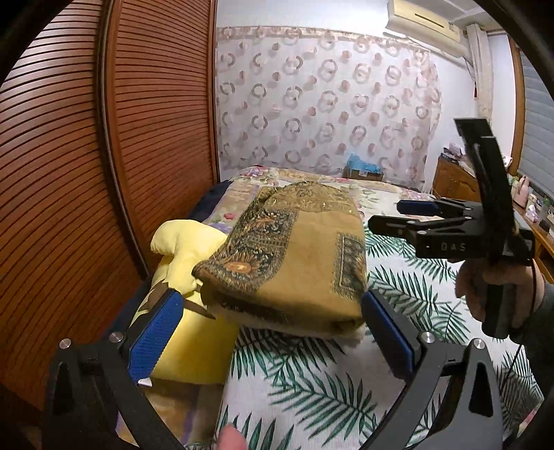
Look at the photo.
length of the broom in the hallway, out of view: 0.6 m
Prompt: Which lies at a shorter distance from the camera: pixel <146, 185> or pixel <407, 177>?
Response: pixel <146, 185>

Prompt: Depth comparison between the soft yellow cushion-like cloth at <184, 249> and pixel <381, 81>: which is farther?
Response: pixel <381, 81>

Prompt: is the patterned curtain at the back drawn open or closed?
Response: closed

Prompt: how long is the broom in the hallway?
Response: the broom in the hallway is 0.6 m long.

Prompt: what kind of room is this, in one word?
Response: bedroom

Prompt: Tell me the distance between the camera and pixel <321, 119>.
Response: about 1.73 meters

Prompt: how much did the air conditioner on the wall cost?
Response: can't tell from the photo

